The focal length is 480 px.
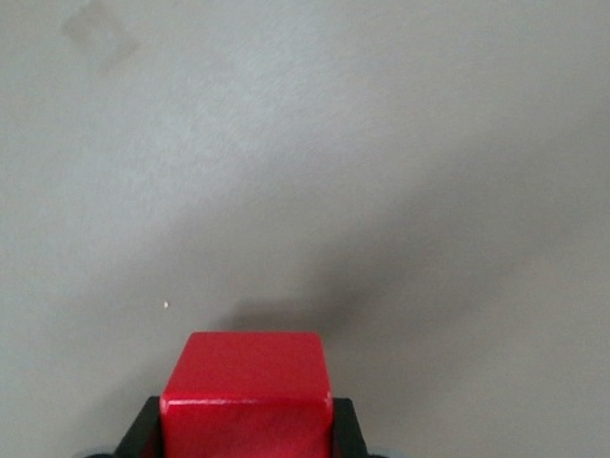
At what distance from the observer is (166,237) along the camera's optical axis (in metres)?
0.23

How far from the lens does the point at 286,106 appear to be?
0.23 m

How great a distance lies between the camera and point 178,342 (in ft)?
0.75

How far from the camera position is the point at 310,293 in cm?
23.5

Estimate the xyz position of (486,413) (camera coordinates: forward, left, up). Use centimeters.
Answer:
(25.1, -9.3, -9.6)

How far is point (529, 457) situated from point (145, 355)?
207 mm

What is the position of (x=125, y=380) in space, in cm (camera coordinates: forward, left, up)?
(22.8, 8.8, -7.4)

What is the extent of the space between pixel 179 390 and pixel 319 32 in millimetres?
168

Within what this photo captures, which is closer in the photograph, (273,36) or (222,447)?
(222,447)

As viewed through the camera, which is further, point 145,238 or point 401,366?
point 401,366

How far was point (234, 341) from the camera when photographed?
176 millimetres

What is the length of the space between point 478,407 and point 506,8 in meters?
0.20

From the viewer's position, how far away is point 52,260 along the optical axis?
220mm

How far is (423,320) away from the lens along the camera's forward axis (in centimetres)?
24.3

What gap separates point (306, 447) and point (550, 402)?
0.571 ft

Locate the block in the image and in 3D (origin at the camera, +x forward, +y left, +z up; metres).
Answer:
(245, 400), at (0.137, 0.017, -0.049)

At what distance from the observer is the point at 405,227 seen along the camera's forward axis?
0.24 metres

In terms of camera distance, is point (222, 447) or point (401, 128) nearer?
point (222, 447)
